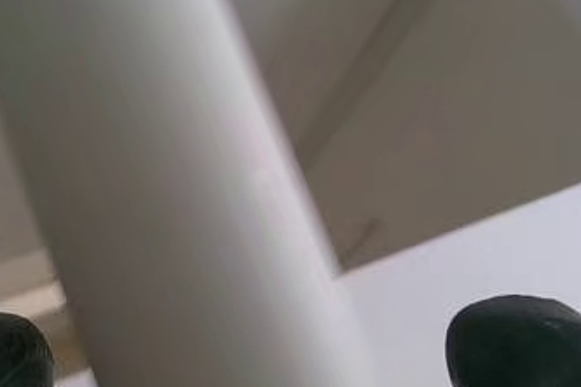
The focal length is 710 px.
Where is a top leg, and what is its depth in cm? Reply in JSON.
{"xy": [192, 309], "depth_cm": 7.4}
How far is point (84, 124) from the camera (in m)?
0.076
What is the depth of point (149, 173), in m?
0.075
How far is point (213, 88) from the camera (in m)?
0.078
